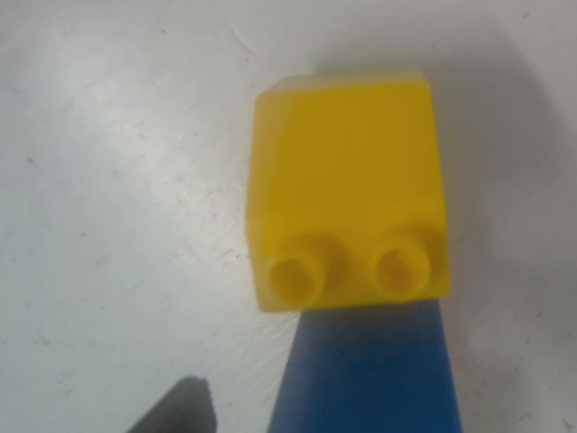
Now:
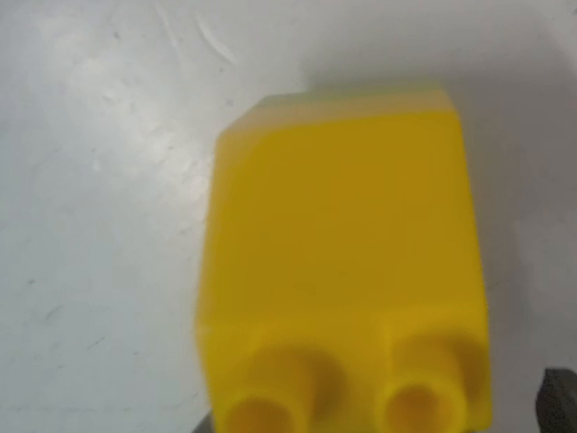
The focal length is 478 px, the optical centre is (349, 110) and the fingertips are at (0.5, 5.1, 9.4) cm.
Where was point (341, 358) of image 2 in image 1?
[346, 242]
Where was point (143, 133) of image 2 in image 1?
[182, 109]
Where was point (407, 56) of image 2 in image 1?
[393, 49]
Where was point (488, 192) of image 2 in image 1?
[457, 160]
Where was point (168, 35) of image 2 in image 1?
[205, 31]
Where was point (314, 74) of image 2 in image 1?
[320, 63]
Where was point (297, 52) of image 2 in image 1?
[307, 45]
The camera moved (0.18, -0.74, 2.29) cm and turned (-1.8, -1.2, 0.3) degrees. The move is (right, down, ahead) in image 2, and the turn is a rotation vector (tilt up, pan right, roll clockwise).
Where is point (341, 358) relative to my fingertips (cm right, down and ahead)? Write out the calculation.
In image 1: (346, 242)
Lens distortion: small
Corrected for the turn = (346, 242) rotated by (1.8, 1.2, -0.3) degrees = (357, 226)
Disparity in y = 226 - 358 = -132 px
Pixels from centre = 226 - 110 = 116 px
Depth = (focal length * move down - pixels from centre * move ahead) / disparity = (478 * (-0.74) - 116 * 2.29) / (-132) = (-353.72 - 265.64) / (-132) = -619.36 / (-132) = 4.7 cm
Right of the camera = (x - centre x) * depth / focal length = (341 - 349) * 4.7 / 478 = -0.1 cm
Down from the camera = (y - centre y) * depth / focal length = (358 - 110) * 4.7 / 478 = 2.4 cm
From the fingertips = (right, down, depth) - fingertips = (-0.1, 2.4, 4.7) - (0.5, 5.1, 9.4) = (-0.6, -2.7, -4.7) cm
Would closing now pinch that exact spot? no
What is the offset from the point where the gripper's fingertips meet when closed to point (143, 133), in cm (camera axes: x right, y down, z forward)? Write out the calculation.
In image 1: (182, 109)
Lens distortion: small
Corrected for the turn = (182, 109) rotated by (1.8, 1.2, -0.3) degrees = (193, 95)
Disparity in x = 193 - 143 = 50 px
Pixels from centre = 193 - 349 = -156 px
Depth = (focal length * move right - pixels from centre * move ahead) / disparity = (478 * 0.18 - (-156) * 2.29) / 50 = (86.04 - (-357.24)) / 50 = 443.28 / 50 = 8.9 cm
Right of the camera = (x - centre x) * depth / focal length = (143 - 349) * 8.9 / 478 = -3.8 cm
Down from the camera = (y - centre y) * depth / focal length = (133 - 110) * 8.9 / 478 = 0.4 cm
From the fingertips = (right, down, depth) - fingertips = (-3.8, 0.4, 8.9) - (0.5, 5.1, 9.4) = (-4.3, -4.7, -0.5) cm
Would closing now pinch that exact spot? no
